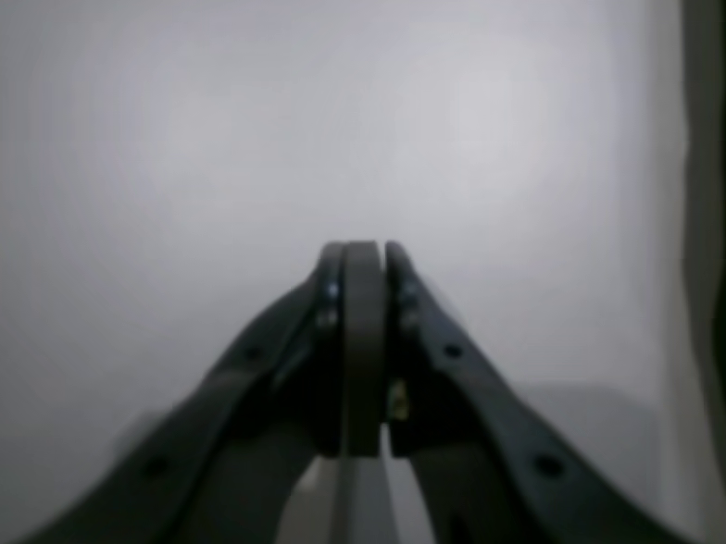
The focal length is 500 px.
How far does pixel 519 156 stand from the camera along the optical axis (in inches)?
5.00

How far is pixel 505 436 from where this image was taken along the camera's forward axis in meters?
0.065

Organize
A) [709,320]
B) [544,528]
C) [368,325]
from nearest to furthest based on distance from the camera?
[544,528]
[368,325]
[709,320]

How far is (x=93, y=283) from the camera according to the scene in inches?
5.13

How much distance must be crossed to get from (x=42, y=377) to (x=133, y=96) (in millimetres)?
77

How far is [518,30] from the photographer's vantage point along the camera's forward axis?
128mm

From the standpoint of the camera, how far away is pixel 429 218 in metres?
0.128

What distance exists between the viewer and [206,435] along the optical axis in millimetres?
65

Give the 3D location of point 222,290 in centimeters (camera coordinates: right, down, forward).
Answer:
(-3.6, 0.5, 12.8)

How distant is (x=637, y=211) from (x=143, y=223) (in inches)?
4.89

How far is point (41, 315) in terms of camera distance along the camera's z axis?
13.1cm

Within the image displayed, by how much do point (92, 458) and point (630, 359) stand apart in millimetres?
140

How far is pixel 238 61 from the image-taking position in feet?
0.429

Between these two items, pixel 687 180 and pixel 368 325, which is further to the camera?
pixel 687 180

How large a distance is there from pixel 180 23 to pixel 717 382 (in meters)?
0.162

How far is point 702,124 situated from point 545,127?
0.038m

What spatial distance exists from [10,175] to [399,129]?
0.334ft

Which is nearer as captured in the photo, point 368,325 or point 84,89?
point 368,325

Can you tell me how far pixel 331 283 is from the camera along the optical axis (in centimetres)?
10.2

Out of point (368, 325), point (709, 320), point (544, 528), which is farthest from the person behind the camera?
point (709, 320)

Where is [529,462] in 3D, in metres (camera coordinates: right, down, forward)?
(0.021, 0.024, 0.061)

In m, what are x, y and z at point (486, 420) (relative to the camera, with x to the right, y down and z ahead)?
(0.017, 0.020, 0.068)

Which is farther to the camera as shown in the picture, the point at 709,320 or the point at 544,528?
the point at 709,320
